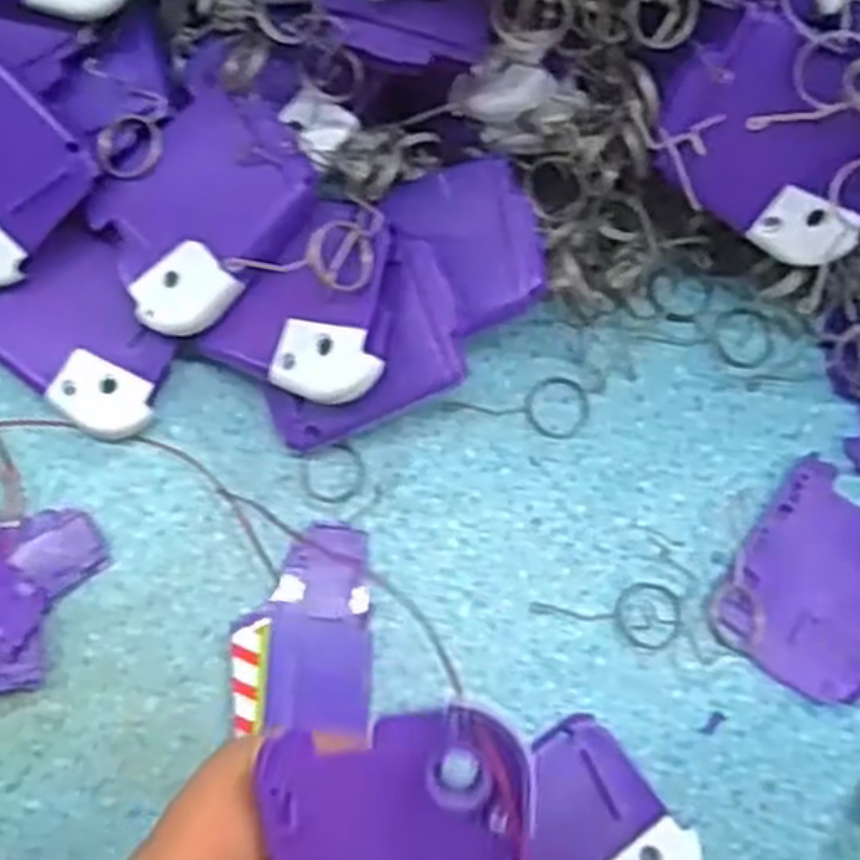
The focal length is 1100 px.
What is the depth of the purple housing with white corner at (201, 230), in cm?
30.5
